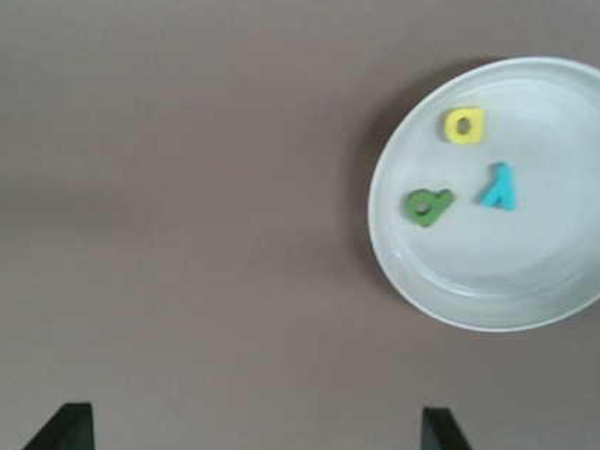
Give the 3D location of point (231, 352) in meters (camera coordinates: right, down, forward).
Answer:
(-0.056, 0.105, 0.460)

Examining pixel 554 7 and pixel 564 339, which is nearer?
pixel 554 7

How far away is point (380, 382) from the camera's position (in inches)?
18.37

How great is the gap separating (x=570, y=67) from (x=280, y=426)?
14.19 inches

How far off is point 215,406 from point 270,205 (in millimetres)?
192

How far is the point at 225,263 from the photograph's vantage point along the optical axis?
0.43 metres

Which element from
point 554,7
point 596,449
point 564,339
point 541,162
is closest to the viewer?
point 554,7

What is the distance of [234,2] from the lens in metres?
0.36

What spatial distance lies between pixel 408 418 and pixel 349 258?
16.1 centimetres

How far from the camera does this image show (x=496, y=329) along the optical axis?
0.41m

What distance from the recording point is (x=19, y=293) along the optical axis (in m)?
0.45

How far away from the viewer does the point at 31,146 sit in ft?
1.31

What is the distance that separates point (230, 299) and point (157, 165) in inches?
4.68

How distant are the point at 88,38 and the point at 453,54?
0.795ft

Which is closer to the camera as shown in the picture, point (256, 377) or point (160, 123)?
point (160, 123)

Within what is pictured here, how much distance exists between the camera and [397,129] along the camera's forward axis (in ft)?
1.18

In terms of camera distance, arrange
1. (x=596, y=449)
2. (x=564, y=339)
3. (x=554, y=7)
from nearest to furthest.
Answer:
(x=554, y=7) → (x=564, y=339) → (x=596, y=449)

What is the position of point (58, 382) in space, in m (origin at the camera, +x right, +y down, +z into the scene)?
(-0.208, 0.136, 0.479)

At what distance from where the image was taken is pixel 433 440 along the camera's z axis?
0.13m

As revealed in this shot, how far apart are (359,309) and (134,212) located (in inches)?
7.39

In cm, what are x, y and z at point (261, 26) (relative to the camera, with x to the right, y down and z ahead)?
(-2.5, -13.0, 36.2)

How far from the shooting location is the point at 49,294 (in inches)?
17.53

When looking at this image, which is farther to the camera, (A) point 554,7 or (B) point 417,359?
(B) point 417,359
